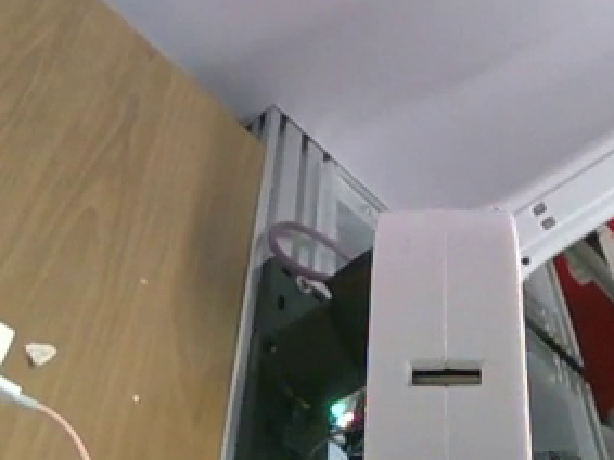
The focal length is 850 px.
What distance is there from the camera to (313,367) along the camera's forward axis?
0.560 metres

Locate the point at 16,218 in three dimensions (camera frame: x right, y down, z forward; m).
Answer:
(-0.157, -0.007, 0.496)

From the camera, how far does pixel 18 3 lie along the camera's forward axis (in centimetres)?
60.6

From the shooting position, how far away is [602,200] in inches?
19.59

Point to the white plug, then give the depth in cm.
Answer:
(441, 389), 8.7 cm

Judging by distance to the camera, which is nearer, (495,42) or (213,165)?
(213,165)

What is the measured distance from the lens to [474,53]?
0.771m

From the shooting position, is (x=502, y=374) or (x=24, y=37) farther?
(x=24, y=37)

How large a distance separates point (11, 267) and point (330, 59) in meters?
0.396

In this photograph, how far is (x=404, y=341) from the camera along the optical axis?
0.091 m

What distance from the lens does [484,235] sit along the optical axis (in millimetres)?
97

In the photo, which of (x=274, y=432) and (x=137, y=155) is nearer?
(x=274, y=432)

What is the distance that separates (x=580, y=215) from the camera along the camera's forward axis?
499mm

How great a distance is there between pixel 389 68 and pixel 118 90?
0.261 meters

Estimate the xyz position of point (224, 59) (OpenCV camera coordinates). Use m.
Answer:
(-0.072, -0.153, 0.782)

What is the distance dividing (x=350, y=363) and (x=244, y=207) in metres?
0.188

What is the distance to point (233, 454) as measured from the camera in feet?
1.718
